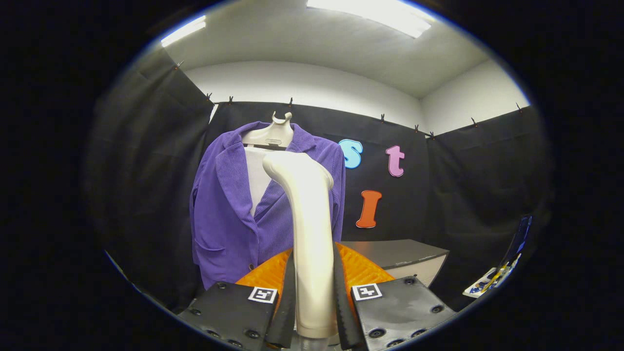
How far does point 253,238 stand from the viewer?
339 mm

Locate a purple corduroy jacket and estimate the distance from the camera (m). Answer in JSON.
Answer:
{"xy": [226, 214], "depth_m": 0.356}

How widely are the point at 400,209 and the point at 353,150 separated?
0.635 m

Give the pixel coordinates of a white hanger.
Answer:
(273,134)

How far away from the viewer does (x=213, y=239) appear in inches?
12.97

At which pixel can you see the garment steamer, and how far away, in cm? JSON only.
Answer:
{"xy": [307, 229], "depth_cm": 11.4}

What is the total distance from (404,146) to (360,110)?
102.0 centimetres

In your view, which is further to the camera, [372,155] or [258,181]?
[372,155]

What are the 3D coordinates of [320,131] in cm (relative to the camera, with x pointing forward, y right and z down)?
(118.5, 3.2, -44.4)

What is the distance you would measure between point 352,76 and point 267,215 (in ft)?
8.938

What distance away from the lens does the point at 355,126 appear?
1210 mm

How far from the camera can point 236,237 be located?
34.3cm

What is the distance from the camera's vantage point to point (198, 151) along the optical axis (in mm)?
1035

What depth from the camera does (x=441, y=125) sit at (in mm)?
1707

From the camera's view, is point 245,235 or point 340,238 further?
point 340,238

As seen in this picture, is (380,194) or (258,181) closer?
(258,181)

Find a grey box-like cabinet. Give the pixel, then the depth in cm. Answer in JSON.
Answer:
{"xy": [404, 261], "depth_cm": 44.6}

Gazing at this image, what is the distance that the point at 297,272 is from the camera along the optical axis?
0.307 ft

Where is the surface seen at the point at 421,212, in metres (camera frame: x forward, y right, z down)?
(1.087, 0.868, 0.292)

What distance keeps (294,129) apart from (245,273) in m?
0.496

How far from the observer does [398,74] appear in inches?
68.71
